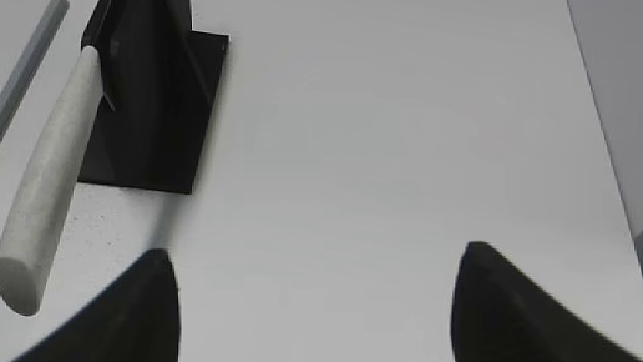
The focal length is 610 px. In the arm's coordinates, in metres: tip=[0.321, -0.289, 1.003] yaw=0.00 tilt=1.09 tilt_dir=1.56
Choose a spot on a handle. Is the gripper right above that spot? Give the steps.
Handle: pixel (47, 184)
Going straight down, the gripper lands: below the image
Offset right in the image ≈ -0.112 m
Offset up in the image ≈ 0.106 m
Image right, in the arm's axes = (cos(yaw), sin(yaw)) = (cos(0.00), sin(0.00)) = (1.000, 0.000)
Image up, in the arm's axes = (-sin(yaw), cos(yaw)) = (0.000, 1.000)
Move = offset right * image right + offset up * image up = -0.112 * (1.000, 0.000) + 0.106 * (0.000, 1.000) = (-0.112, 0.106) m
New position = tip + move = (0.321, -0.289) + (-0.112, 0.106) = (0.209, -0.183) m
Length of the move = sqrt((-0.112)^2 + 0.106^2) = 0.154 m
Lined up (within 0.02 m)? 0.154 >= 0.02, so no
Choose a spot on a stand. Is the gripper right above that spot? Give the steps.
Stand: pixel (156, 78)
Going straight down, the gripper lands: below the image
Offset right in the image ≈ -0.096 m
Offset up in the image ≈ 0.240 m
Image right, in the arm's axes = (cos(yaw), sin(yaw)) = (cos(0.00), sin(0.00)) = (1.000, 0.000)
Image up, in the arm's axes = (-sin(yaw), cos(yaw)) = (0.000, 1.000)
Move = offset right * image right + offset up * image up = -0.096 * (1.000, 0.000) + 0.240 * (0.000, 1.000) = (-0.096, 0.240) m
New position = tip + move = (0.321, -0.289) + (-0.096, 0.240) = (0.225, -0.049) m
Length of the move = sqrt((-0.096)^2 + 0.240^2) = 0.258 m
Lined up (within 0.02 m)? 0.258 >= 0.02, so no
